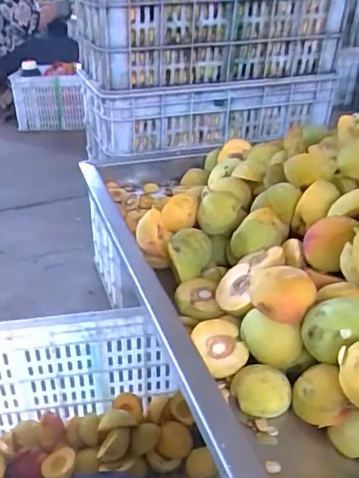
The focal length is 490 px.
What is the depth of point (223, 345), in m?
0.484
